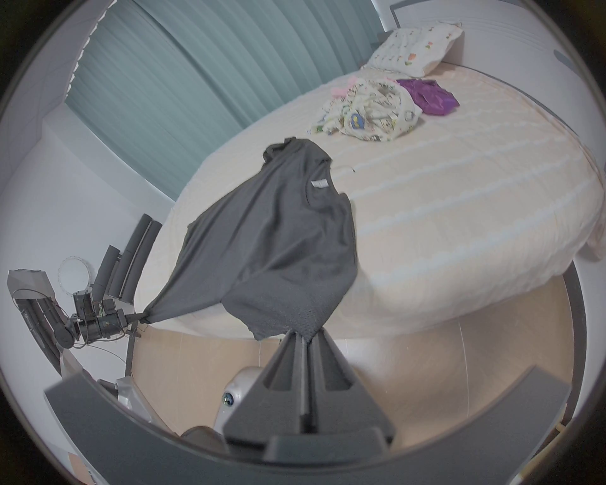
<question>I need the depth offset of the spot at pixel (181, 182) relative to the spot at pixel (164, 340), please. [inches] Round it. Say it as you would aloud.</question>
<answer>Thirty-six inches.</answer>
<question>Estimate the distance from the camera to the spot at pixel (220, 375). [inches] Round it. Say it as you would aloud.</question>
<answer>Twenty-six inches.</answer>
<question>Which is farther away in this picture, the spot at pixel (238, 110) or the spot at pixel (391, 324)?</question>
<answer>The spot at pixel (238, 110).</answer>
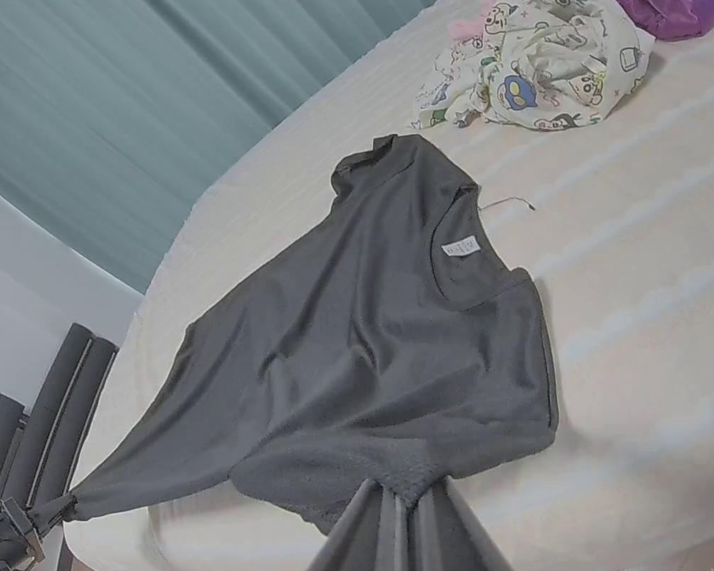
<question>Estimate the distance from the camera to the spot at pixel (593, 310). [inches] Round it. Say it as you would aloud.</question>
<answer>Nine inches.</answer>
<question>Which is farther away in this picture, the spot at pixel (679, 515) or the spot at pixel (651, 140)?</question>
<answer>The spot at pixel (651, 140).</answer>
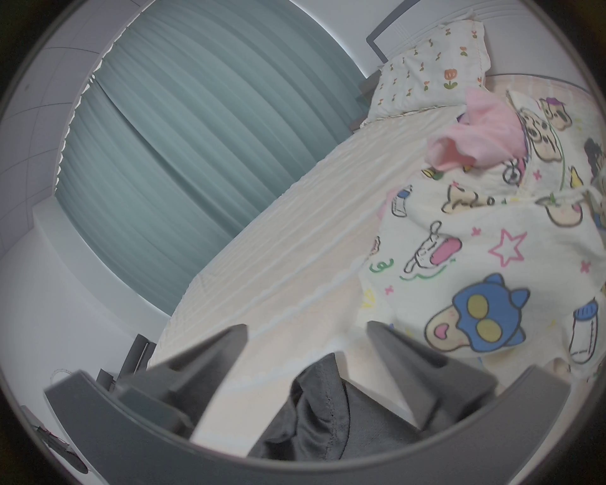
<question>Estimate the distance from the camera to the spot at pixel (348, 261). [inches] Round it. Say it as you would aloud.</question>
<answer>Eight inches.</answer>
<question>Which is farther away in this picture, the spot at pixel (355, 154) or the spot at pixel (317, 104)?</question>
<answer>The spot at pixel (317, 104).</answer>
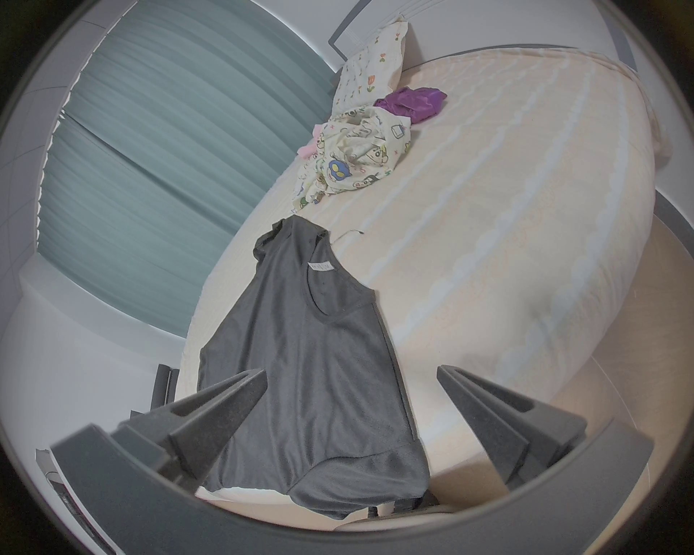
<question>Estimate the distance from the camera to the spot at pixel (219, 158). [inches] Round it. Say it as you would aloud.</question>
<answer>Forty-five inches.</answer>
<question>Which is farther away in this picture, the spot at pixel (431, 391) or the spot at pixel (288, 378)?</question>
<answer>The spot at pixel (288, 378).</answer>
